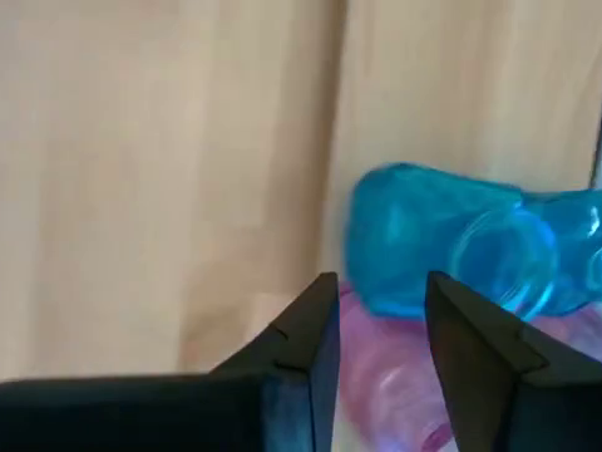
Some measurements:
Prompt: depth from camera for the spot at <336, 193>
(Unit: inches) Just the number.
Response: 9.9

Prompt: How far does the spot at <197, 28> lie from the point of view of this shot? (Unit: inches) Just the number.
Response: 10.5

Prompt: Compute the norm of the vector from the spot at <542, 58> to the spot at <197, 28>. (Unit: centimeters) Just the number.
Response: 23.0

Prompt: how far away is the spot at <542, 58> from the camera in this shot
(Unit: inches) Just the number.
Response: 10.3

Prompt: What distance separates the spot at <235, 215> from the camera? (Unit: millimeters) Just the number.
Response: 287

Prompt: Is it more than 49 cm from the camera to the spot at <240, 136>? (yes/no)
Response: No

